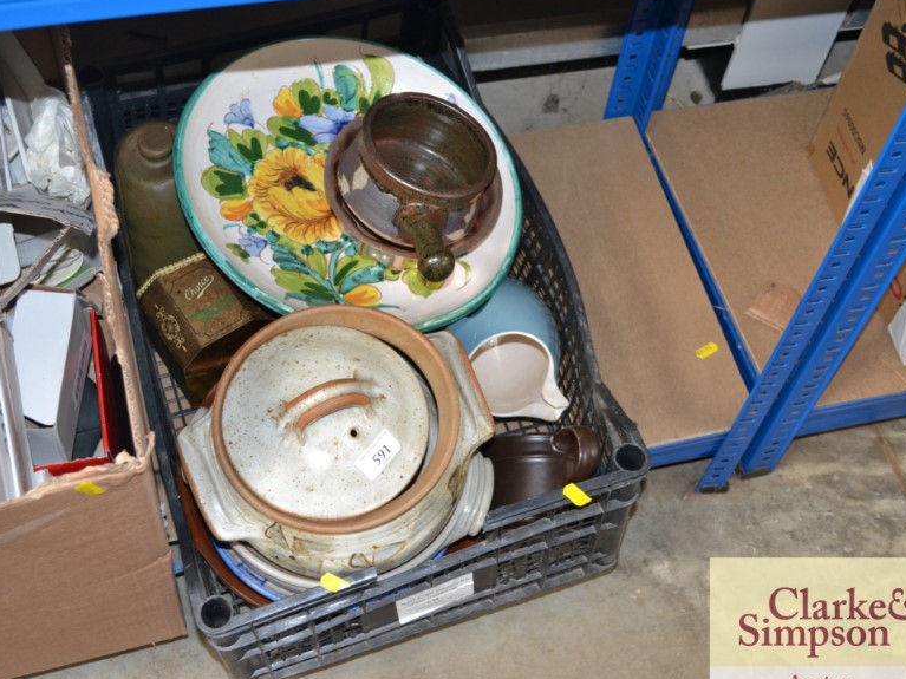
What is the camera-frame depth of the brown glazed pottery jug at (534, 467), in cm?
110.1
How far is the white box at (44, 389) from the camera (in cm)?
111.4
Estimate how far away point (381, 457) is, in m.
0.900
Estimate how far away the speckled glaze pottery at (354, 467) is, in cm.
91.8
